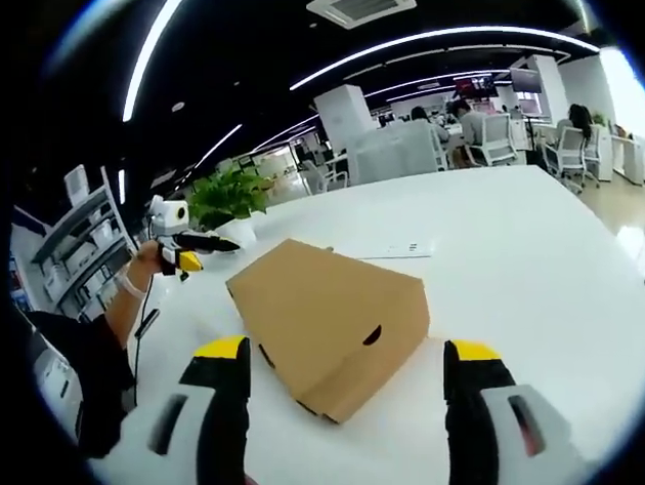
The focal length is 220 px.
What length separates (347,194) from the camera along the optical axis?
94.3 cm

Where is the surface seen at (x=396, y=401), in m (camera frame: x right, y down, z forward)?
(0.074, 0.166, 0.169)

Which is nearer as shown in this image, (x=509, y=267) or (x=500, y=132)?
(x=509, y=267)

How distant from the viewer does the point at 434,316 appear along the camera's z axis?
0.245 m

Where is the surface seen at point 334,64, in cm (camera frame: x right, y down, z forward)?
(13.5, -328.9, 295.0)

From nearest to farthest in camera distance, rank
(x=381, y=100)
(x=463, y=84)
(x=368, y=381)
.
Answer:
1. (x=368, y=381)
2. (x=463, y=84)
3. (x=381, y=100)

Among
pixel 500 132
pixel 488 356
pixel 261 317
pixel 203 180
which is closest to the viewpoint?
pixel 488 356

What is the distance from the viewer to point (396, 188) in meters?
0.776

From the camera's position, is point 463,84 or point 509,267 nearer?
point 509,267

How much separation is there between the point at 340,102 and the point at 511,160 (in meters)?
4.058

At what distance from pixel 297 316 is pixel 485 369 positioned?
183 millimetres

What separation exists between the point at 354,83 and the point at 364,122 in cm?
115.0

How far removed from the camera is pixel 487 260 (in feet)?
0.906

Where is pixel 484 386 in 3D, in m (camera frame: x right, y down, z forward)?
(0.060, 0.055, 0.050)

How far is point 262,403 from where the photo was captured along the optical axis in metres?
0.218

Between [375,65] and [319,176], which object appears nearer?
[319,176]

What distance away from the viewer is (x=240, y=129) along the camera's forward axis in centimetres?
459.5

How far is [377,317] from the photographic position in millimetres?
172

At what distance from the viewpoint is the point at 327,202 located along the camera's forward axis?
3.118ft

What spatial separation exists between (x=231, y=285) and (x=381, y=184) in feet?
2.532

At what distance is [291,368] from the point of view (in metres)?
0.155

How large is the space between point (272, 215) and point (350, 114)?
175.63 inches

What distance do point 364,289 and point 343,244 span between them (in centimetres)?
32.0
